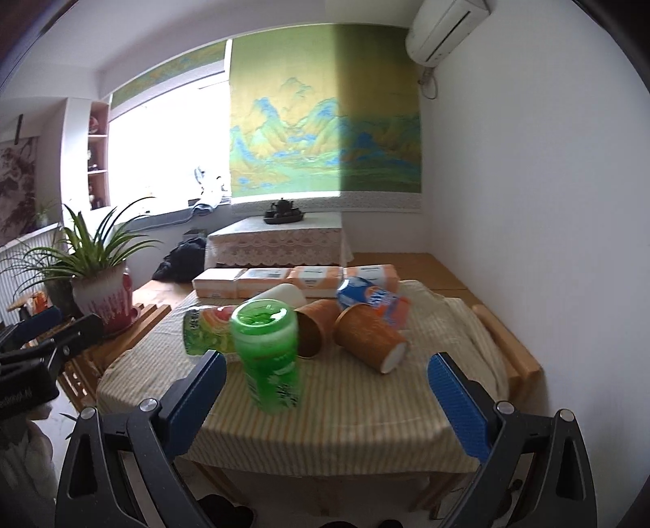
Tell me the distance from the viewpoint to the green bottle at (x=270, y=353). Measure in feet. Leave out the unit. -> 0.7
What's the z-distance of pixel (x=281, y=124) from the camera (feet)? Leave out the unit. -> 5.1
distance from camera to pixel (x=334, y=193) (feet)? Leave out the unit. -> 5.8
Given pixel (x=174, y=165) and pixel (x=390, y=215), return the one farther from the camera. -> pixel (x=174, y=165)
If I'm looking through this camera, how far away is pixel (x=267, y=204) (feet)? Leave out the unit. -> 5.9
